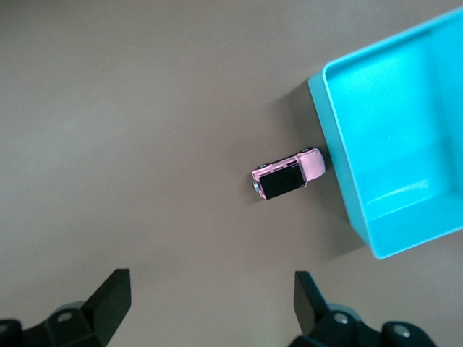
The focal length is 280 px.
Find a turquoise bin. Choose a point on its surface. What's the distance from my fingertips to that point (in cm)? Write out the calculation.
Where the fingertips would meet: pixel (214, 276), depth ≈ 16.4 cm
Turquoise bin: pixel (339, 173), depth ≈ 49.4 cm
Forward = object depth - fingertip depth = 49.4 - 16.4 = 33.0 cm
Right of the fingertips ≈ 19.9 cm
Down from the fingertips ≈ -6.1 cm
Straight-line distance = √(forward² + right² + down²) = √(33.0² + 19.9² + (-6.1)²) = 39.0 cm
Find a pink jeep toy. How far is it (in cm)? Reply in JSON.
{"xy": [288, 175], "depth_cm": 47.3}
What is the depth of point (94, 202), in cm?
50.8
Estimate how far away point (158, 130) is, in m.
0.48
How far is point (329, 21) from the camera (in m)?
0.46
